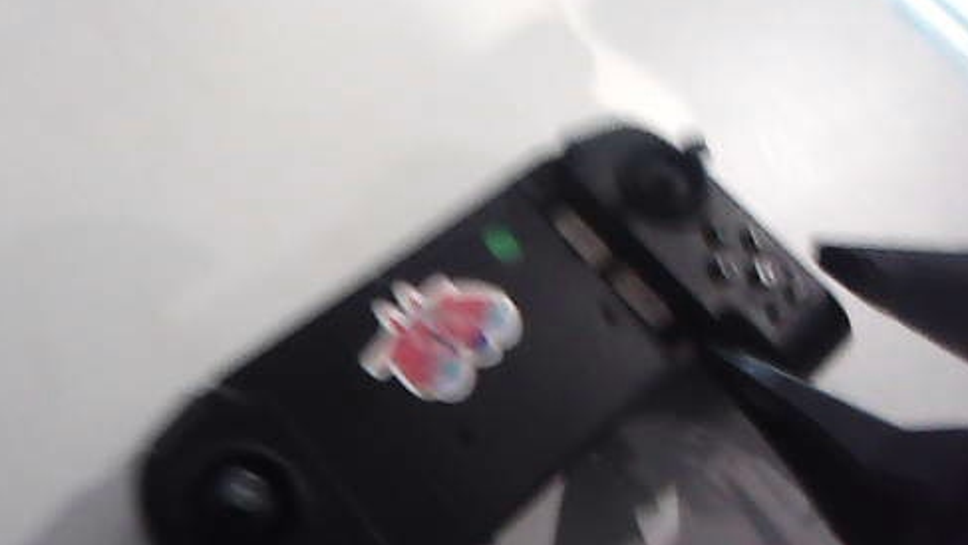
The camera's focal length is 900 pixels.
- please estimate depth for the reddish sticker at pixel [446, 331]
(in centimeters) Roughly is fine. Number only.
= 27
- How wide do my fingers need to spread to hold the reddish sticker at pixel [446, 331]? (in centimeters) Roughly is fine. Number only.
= 4
